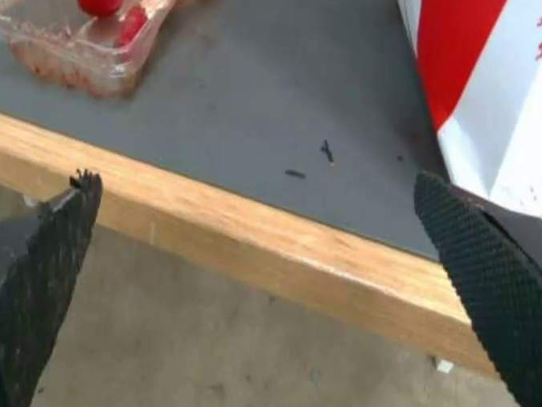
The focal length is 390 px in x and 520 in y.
* **the spot at pixel x=270, y=330 depth value:** 109 centimeters
* **distance from the spot at pixel x=381, y=221 to the spot at pixel x=384, y=49:** 16 centimeters
* **sensor-to-spot at pixel x=11, y=384 distance:** 8 centimeters
* **line length the spot at pixel x=11, y=384 to the spot at pixel x=358, y=215:** 17 centimeters
* **camera range to the spot at pixel x=381, y=221:** 21 centimeters
* **estimated depth of the spot at pixel x=347, y=217:** 21 centimeters
* **the spot at pixel x=358, y=215 depth value:** 21 centimeters
